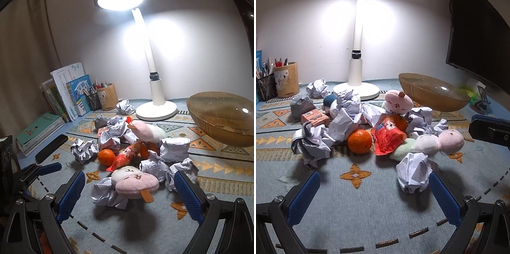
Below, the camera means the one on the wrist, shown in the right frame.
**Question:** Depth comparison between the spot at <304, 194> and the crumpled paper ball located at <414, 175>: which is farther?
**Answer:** the crumpled paper ball located at <414, 175>

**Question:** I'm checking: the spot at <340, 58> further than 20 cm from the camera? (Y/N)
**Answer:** Y

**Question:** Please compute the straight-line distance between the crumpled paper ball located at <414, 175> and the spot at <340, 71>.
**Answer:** about 47.4 cm

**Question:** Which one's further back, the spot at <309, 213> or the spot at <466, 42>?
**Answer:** the spot at <466, 42>

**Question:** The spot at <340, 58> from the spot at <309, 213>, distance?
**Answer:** about 50.0 cm

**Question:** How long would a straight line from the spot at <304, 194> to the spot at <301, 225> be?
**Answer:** about 8.0 cm

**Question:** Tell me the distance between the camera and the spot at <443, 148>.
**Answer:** about 16.1 cm

